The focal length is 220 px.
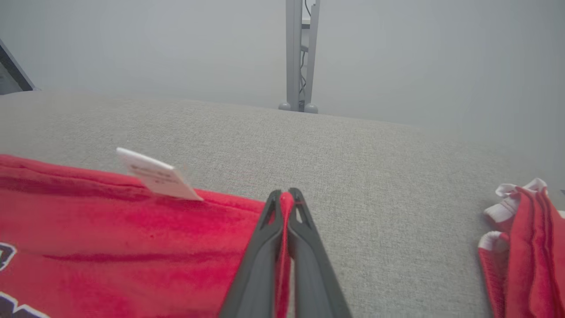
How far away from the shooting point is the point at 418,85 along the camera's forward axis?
1.698 feet

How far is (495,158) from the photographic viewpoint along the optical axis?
10.44 inches

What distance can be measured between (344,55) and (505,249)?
50.0 cm

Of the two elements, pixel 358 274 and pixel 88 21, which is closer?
pixel 358 274

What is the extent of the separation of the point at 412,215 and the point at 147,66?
767 mm

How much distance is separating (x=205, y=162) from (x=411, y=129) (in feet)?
0.94

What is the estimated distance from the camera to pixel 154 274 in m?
0.14

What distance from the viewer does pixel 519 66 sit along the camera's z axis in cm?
43.5

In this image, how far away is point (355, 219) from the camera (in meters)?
0.19

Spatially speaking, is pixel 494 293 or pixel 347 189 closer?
pixel 494 293

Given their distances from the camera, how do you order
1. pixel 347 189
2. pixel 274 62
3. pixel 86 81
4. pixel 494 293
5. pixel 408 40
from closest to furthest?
pixel 494 293
pixel 347 189
pixel 408 40
pixel 274 62
pixel 86 81

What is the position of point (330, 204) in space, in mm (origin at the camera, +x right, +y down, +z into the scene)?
(43, 25, 197)

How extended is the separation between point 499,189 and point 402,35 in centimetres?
41.7

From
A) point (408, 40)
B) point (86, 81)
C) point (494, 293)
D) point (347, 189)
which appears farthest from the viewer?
point (86, 81)

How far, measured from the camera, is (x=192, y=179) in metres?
0.22

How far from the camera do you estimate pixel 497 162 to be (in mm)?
257

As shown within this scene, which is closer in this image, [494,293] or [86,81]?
[494,293]

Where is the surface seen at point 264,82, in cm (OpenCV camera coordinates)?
(-5.2, -26.0, 60.1)

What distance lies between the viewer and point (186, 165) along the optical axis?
0.760 ft

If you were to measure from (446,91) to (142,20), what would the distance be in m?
0.78

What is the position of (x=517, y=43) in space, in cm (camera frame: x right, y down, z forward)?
(47.5, -27.0, 41.1)

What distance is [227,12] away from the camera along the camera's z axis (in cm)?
50.2

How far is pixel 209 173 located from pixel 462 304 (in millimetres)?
230
